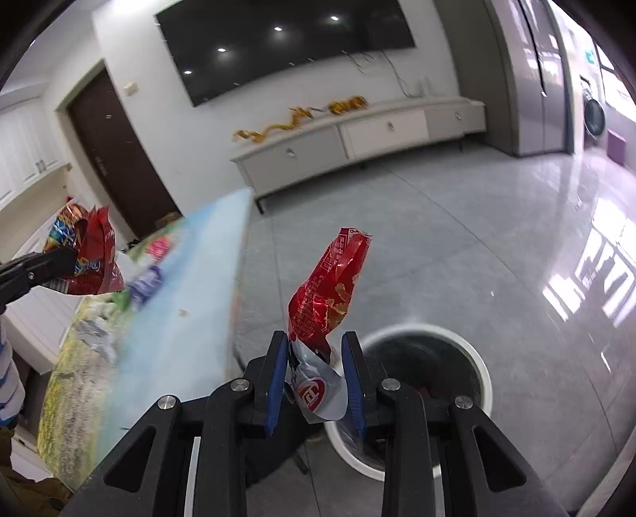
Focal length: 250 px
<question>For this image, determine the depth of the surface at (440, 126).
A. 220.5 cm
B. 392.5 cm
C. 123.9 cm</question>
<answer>C.</answer>
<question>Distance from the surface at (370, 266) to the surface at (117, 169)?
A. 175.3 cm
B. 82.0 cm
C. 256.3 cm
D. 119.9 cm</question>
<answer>C.</answer>
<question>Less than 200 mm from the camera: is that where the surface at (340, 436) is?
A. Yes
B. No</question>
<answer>B.</answer>
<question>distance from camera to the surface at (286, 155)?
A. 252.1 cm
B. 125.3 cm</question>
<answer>B.</answer>
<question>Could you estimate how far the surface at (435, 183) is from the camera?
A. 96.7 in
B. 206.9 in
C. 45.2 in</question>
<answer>C.</answer>
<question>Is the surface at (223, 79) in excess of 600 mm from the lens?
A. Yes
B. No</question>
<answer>A.</answer>
